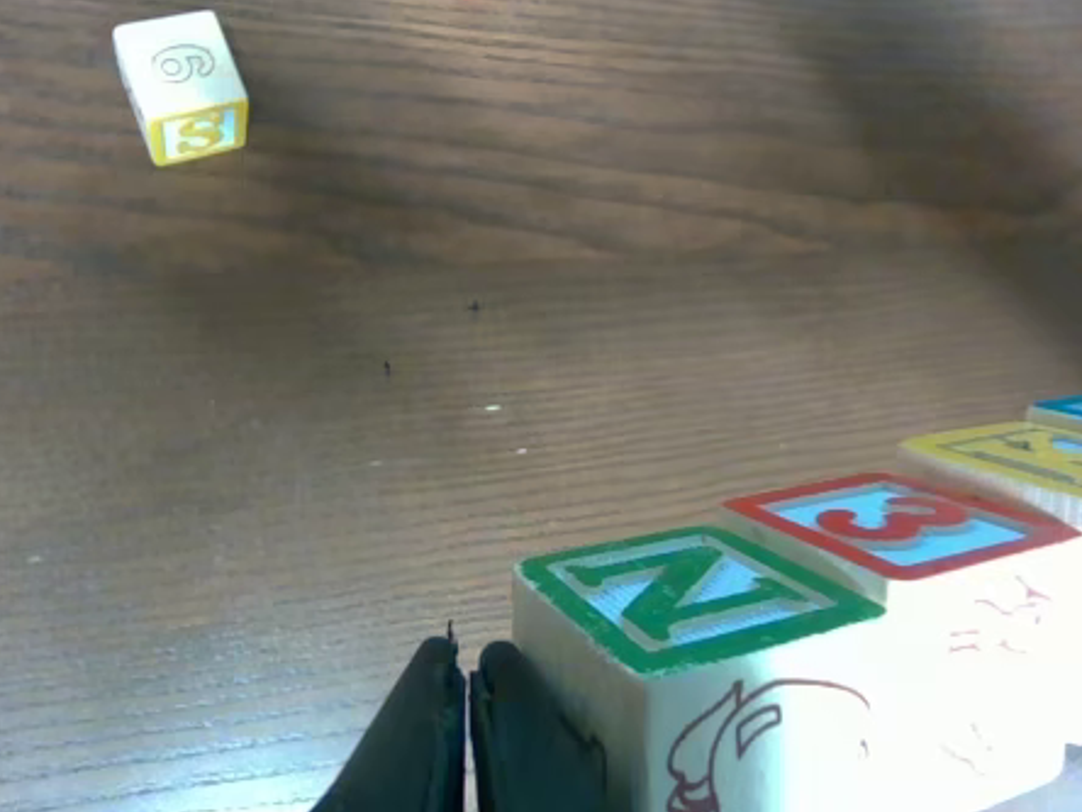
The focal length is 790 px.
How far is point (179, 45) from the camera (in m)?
0.231
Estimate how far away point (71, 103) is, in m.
0.247
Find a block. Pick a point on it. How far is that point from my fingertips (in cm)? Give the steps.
Where the fingertips would meet: at (465, 682), depth ≈ 9.5 cm
Block: at (183, 84), depth ≈ 22.9 cm
Forward = object depth − fingertip depth = 22.9 − 9.5 = 13.4 cm
Right of the fingertips ≈ -8.3 cm
Down from the fingertips ≈ -12.6 cm
Straight-line distance = √(forward² + right² + down²) = √(13.4² + (-8.3)² + (-12.6)²) = 20.2 cm
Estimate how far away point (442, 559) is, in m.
0.256
